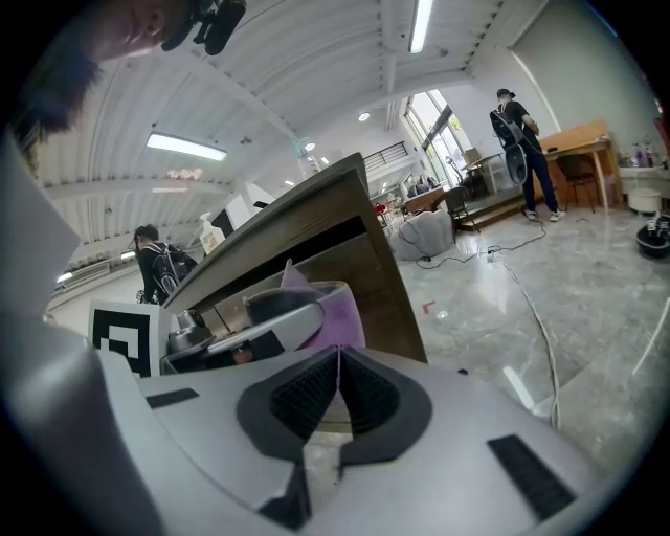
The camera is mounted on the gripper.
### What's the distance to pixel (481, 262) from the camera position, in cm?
Approx. 116.4 cm.

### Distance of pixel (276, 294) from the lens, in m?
Approx. 0.147 m.

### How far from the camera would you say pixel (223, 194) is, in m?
Approx. 2.974 m.

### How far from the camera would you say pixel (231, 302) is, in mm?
Approx. 287 mm.

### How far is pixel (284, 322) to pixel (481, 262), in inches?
Approx. 67.4 in.

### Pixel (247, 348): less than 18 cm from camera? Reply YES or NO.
YES.

